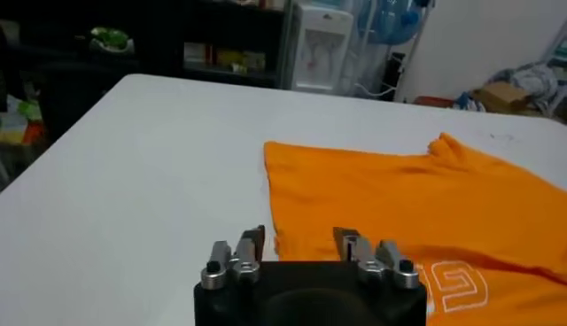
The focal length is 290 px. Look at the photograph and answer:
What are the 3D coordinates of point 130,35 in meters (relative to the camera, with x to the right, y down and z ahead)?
(-0.883, -0.736, 1.636)

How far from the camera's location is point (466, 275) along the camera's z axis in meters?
0.322

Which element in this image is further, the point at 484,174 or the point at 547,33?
the point at 547,33

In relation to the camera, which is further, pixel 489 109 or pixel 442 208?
pixel 489 109

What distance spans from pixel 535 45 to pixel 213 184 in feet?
9.500

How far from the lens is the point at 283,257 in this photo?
30.8 cm

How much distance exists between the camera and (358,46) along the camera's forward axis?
204.6 cm

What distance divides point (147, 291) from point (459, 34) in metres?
2.553

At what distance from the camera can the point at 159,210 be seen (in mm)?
341

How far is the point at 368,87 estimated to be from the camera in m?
2.224

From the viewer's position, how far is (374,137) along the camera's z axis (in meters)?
0.585

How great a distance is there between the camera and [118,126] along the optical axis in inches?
18.71

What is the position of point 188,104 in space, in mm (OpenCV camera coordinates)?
(-194, -120, 575)

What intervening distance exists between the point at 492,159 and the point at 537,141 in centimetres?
26.0

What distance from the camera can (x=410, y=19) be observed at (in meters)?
1.536

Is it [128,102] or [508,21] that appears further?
[508,21]

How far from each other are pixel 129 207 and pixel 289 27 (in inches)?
62.89

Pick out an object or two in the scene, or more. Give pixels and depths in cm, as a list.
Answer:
- shirt [399,199]: 42.0 cm
